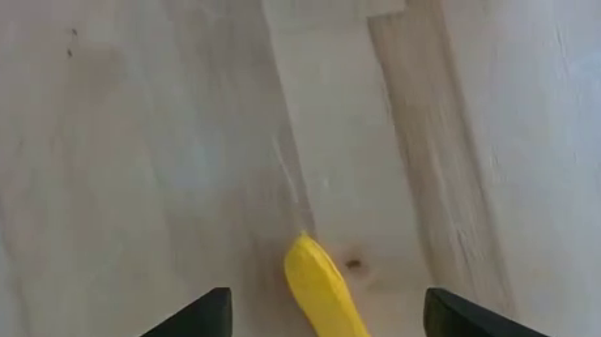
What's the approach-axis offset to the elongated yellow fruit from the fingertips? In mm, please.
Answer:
10 mm
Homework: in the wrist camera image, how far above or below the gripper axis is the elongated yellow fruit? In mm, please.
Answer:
14 mm down
